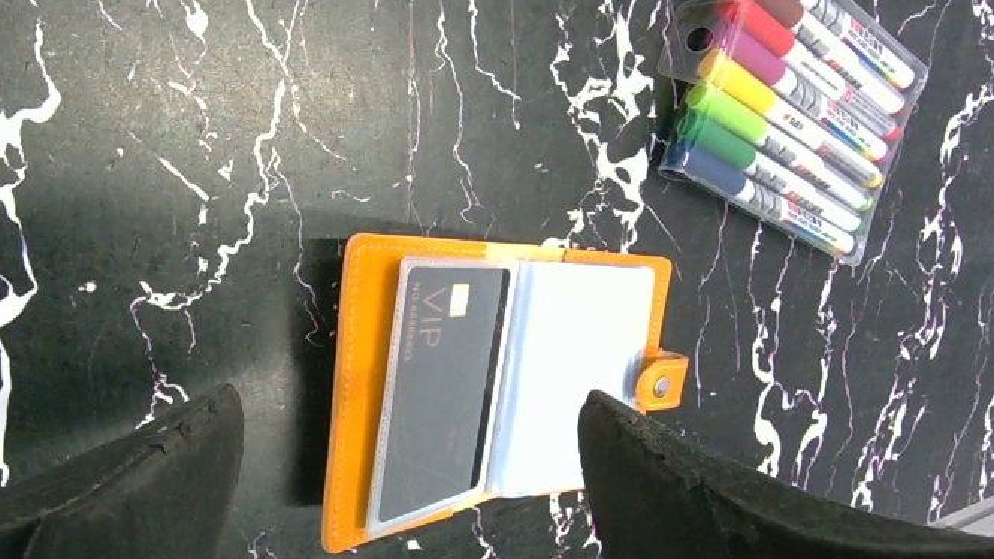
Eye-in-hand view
the black credit card real-world length (inches)	3.3
measured depth of the card holder at (582,298) (inches)	9.9
closer to camera (the marker pack at (801,76) vs the black credit card)	black credit card
